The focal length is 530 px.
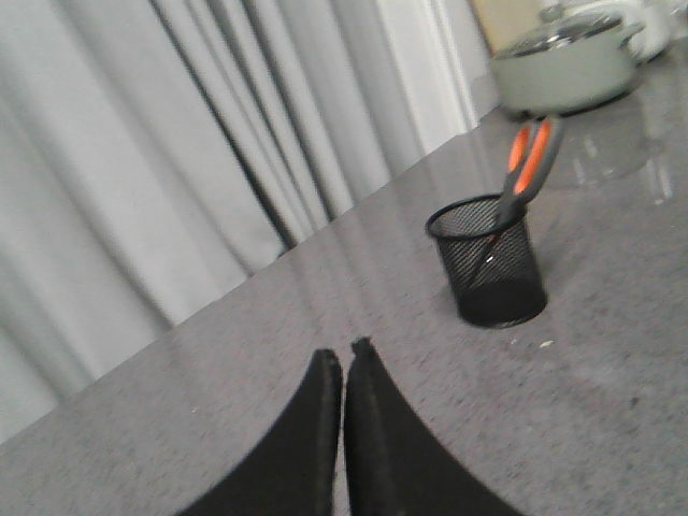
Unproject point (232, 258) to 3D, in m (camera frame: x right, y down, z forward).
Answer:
(-0.161, 0.031, 0.759)

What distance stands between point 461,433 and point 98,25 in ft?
2.00

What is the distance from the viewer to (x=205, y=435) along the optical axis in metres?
0.46

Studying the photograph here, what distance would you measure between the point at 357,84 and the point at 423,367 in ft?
2.08

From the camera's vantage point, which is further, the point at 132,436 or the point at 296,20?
the point at 296,20

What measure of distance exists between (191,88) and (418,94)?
50.7cm

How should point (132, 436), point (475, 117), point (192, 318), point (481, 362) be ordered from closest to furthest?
point (481, 362) → point (132, 436) → point (192, 318) → point (475, 117)

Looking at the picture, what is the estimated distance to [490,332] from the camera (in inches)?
18.33

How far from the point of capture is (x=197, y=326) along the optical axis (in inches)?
26.32

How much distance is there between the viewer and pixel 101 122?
2.021 feet

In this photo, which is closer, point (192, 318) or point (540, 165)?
point (540, 165)

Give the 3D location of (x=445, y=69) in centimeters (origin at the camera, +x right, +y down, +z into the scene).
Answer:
(20.9, -34.6, 110.1)

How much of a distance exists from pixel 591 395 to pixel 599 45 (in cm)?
76.6

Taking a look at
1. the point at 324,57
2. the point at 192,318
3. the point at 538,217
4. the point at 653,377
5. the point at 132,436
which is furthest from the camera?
the point at 324,57

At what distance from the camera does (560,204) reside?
2.141 feet

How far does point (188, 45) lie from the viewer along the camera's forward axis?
718 mm

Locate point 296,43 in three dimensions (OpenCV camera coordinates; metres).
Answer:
(-0.080, -0.317, 0.875)

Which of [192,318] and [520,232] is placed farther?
[192,318]

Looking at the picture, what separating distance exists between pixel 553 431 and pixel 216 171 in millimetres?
571

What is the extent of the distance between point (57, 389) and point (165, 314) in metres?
0.15

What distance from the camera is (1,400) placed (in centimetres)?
55.9

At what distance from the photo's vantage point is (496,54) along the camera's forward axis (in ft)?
3.55

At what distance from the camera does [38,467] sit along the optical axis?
0.50 meters
